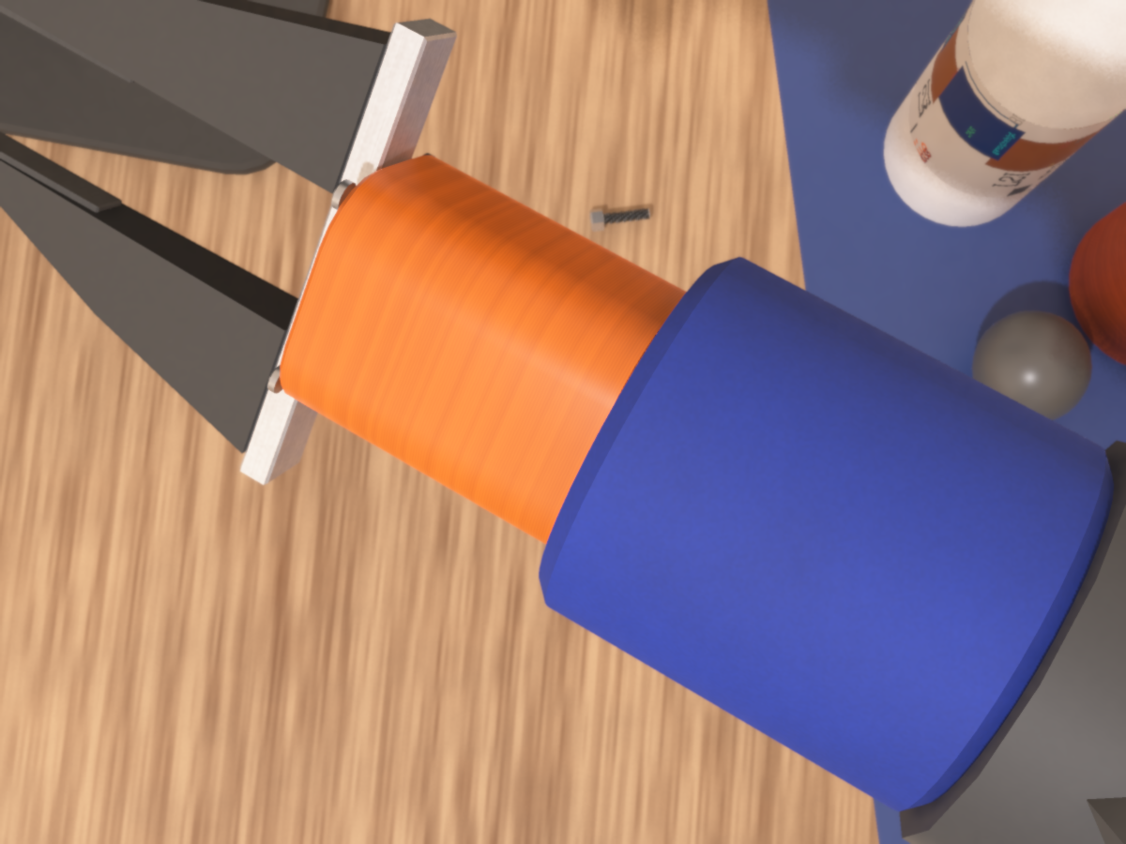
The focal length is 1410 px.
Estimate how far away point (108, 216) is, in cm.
24.8
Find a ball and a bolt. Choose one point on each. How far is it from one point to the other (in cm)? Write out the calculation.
Ball: pixel (1035, 362), depth: about 50.9 cm
Bolt: pixel (616, 218), depth: about 55.3 cm
Offset in the image plane: about 16.1 cm
Depth offset = 55.3 - 50.9 = 4.4 cm
Total distance = sqrt(offset in the image plane^2 + depth offset^2) = sqrt(16.1^2 + 4.4^2) = 16.7 cm
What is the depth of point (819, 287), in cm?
55.5
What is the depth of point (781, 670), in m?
0.198
